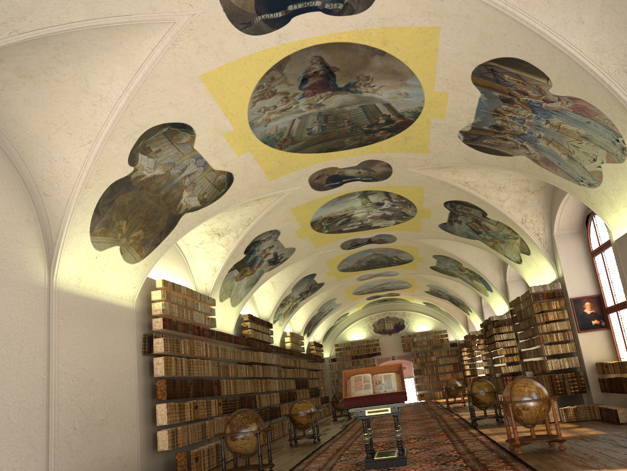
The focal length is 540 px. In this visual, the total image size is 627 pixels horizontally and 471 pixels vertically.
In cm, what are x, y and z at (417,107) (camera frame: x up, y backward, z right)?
(301, -1181, 227)

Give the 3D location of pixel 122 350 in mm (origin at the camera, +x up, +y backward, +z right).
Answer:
(-2346, -12254, -4319)

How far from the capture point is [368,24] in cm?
913

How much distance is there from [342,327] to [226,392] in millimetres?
25657

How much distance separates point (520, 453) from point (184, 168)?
8.94 m

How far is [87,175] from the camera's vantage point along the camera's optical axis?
9.89 meters

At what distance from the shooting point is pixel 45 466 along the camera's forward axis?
929cm

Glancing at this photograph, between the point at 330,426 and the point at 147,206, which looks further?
the point at 330,426

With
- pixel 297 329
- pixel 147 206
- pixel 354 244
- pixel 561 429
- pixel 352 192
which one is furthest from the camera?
pixel 297 329

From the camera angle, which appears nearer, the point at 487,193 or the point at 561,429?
the point at 561,429

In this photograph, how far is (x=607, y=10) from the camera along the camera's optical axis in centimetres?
810

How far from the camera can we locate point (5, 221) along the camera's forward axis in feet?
30.3

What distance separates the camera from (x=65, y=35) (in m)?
7.67

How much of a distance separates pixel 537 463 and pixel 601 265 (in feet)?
26.0

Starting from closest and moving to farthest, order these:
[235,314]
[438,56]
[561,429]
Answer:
[438,56] → [561,429] → [235,314]

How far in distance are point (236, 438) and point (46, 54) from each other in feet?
25.8

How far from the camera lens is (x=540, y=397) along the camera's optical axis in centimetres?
1048

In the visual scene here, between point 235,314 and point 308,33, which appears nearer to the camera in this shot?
point 308,33

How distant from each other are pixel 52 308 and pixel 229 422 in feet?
13.9

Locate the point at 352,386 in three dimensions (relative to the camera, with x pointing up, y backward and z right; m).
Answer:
(-2.83, -10.96, 0.78)

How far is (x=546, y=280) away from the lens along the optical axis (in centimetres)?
1730

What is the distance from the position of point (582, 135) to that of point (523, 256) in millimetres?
8361

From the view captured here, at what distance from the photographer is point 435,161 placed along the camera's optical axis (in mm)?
14524
